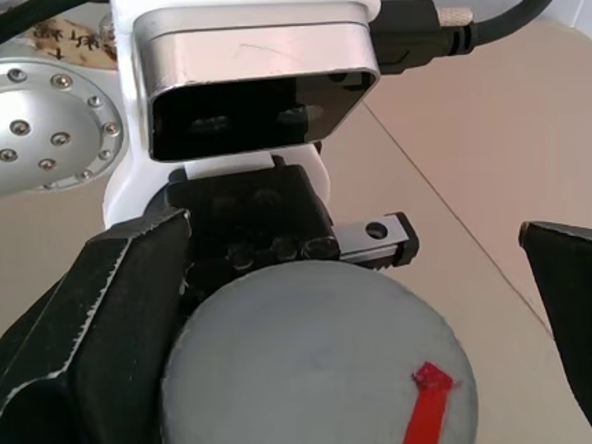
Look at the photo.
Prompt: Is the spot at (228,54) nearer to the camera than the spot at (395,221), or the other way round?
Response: the spot at (228,54)

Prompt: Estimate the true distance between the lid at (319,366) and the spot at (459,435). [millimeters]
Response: 22 mm

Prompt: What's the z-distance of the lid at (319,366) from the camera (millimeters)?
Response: 84 mm

